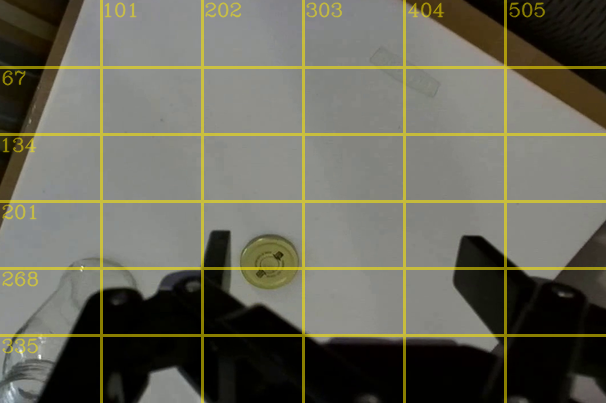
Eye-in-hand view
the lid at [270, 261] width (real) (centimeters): 7
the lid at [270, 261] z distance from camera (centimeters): 46
